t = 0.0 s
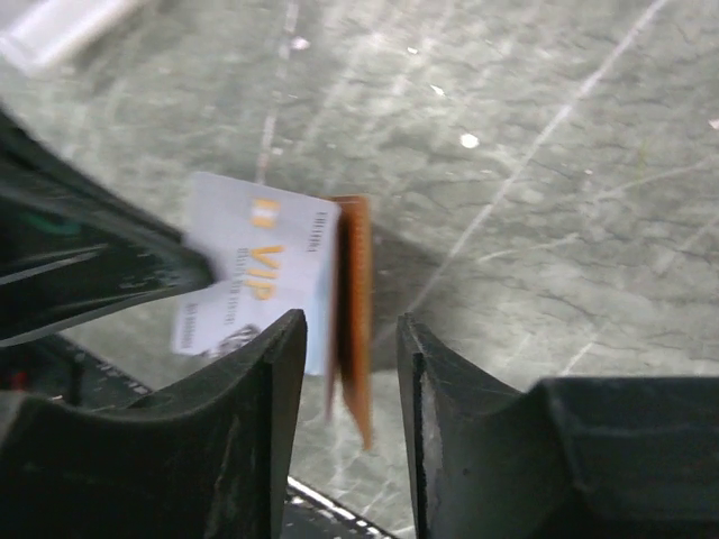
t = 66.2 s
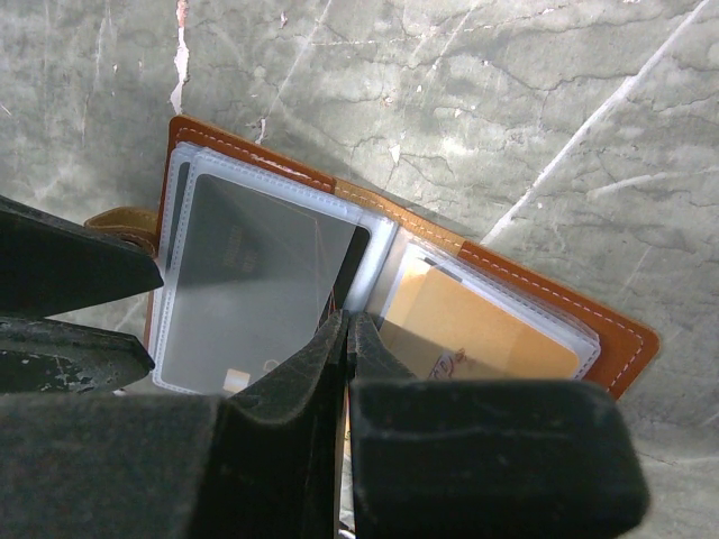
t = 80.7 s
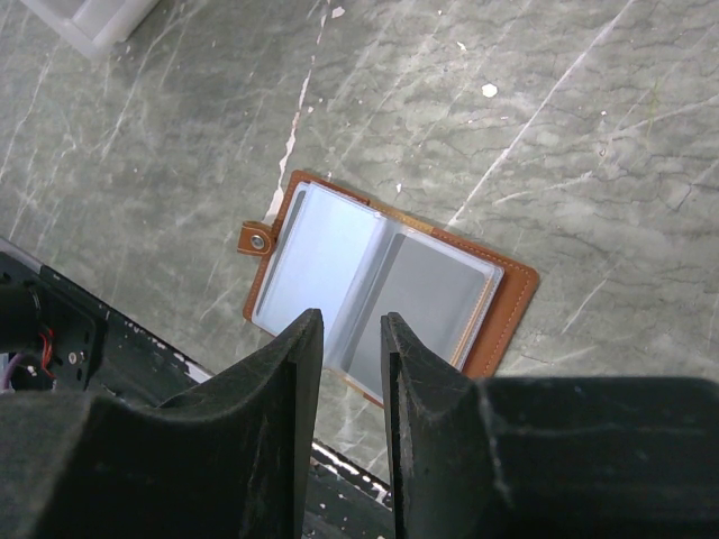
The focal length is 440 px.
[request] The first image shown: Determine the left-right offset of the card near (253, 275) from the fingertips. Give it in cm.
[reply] left 4.3
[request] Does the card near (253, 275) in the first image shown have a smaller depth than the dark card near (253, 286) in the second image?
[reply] No
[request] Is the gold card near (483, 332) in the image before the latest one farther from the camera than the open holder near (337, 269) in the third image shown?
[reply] No
